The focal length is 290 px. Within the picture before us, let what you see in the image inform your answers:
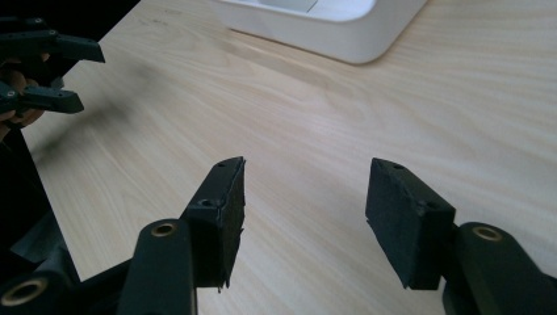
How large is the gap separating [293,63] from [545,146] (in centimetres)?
18.8

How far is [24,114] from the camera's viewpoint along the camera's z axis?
1.055 ft

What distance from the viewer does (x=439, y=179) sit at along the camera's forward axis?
0.162 meters

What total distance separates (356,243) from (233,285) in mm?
83

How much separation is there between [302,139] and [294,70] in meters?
0.078

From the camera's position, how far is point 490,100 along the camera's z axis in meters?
0.173

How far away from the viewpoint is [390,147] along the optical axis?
0.603 feet

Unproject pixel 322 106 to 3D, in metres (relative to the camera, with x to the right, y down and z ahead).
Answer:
(0.035, -0.039, 0.223)

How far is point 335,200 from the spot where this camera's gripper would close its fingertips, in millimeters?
78

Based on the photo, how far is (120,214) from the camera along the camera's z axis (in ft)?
0.849

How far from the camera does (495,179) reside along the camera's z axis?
0.151 m

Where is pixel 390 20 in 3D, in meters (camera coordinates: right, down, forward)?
(0.079, -0.096, 0.200)

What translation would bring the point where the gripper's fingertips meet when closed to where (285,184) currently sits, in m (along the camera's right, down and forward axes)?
(-0.003, 0.013, 0.090)

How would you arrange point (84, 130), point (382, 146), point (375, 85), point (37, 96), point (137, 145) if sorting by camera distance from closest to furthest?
point (382, 146)
point (375, 85)
point (37, 96)
point (137, 145)
point (84, 130)

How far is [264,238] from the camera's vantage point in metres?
0.189

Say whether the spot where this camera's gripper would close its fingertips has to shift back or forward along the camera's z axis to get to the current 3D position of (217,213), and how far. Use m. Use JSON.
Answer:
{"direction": "back", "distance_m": 0.042}

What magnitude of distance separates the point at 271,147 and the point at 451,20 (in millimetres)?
167

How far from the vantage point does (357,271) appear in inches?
6.16

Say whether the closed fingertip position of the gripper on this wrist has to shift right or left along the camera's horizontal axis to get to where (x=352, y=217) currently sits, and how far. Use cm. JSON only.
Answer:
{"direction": "right", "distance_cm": 3.6}

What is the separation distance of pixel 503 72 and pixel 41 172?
1.581 feet

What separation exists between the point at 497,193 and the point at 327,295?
0.105 metres

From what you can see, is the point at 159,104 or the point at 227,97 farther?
the point at 159,104

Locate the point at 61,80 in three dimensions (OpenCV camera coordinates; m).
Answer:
(-0.364, -0.128, 0.475)

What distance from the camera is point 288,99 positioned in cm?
24.3

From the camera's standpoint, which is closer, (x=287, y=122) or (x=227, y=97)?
(x=287, y=122)

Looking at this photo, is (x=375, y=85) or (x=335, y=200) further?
(x=375, y=85)

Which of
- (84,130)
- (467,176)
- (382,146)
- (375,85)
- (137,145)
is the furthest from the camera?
(84,130)
